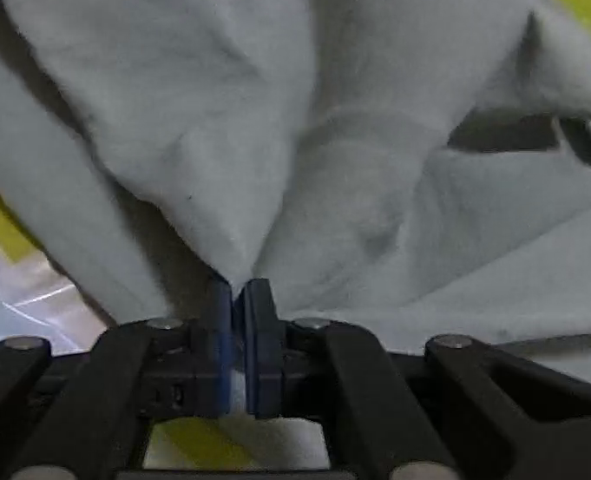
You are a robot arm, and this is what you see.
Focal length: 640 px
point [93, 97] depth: 7.8 inches
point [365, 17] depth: 8.1 inches
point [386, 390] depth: 3.2 inches
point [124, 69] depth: 7.9 inches
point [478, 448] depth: 2.9 inches
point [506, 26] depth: 7.8 inches
